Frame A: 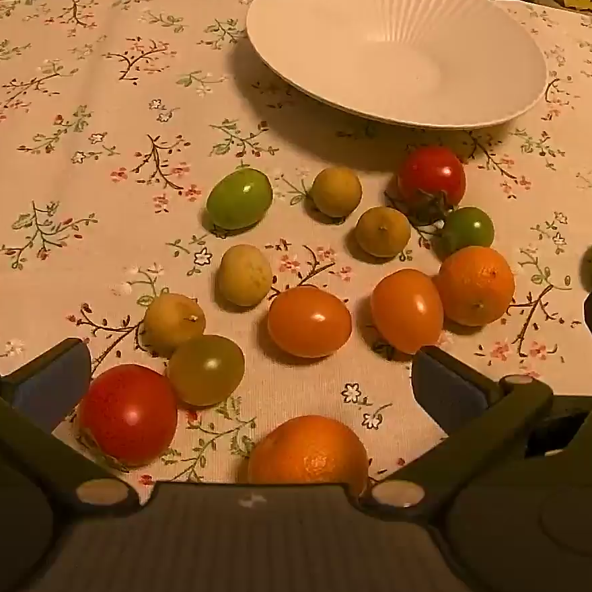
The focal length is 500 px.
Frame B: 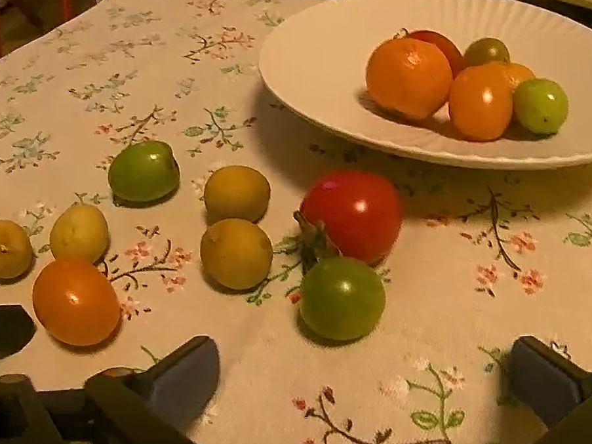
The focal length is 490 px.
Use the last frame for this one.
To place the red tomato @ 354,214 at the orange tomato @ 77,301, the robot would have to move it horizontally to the left in the image.
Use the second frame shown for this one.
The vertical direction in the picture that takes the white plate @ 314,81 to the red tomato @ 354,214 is down.
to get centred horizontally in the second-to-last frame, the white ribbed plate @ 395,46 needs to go left.
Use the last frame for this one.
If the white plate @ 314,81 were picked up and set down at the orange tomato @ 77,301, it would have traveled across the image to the left.
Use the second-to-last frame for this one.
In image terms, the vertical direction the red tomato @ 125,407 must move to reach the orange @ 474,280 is up.
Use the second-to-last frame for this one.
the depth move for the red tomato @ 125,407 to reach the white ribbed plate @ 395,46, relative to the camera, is farther
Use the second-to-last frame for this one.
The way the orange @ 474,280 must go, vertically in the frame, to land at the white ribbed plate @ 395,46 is up.
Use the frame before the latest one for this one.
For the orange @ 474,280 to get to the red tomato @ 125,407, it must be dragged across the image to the left.
